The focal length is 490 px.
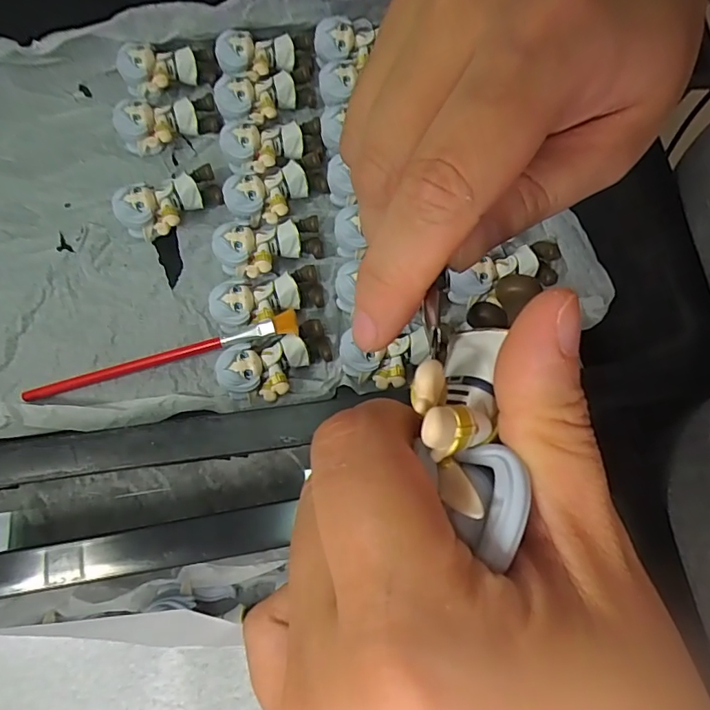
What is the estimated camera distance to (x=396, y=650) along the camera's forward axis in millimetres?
65

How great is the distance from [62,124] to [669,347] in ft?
1.29

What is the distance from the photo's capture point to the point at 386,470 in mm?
78

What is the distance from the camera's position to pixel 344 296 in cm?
28.1

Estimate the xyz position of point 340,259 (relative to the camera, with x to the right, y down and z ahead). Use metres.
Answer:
(-0.009, -0.059, 0.302)

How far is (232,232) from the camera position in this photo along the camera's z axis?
11.31 inches

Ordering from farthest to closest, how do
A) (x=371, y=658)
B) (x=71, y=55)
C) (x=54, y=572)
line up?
1. (x=71, y=55)
2. (x=54, y=572)
3. (x=371, y=658)

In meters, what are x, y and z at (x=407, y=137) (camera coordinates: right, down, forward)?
(0.011, -0.046, 0.104)

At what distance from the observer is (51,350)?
0.968 feet

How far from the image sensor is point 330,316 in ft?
0.95

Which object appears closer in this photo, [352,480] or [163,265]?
[352,480]

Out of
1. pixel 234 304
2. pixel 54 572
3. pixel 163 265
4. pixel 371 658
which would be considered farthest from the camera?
pixel 163 265

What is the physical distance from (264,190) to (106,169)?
11.7 centimetres

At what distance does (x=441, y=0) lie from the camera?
96mm

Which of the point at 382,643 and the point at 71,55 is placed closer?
the point at 382,643

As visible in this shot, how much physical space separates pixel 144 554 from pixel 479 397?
0.478 feet

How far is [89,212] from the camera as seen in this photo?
31.8 centimetres

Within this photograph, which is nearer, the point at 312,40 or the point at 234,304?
the point at 234,304

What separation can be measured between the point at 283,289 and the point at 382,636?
0.23m

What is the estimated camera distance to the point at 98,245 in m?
0.31

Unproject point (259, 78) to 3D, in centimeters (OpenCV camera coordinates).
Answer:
(-6.4, -18.5, 32.9)

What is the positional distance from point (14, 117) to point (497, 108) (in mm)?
383

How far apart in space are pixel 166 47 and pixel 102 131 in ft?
0.24
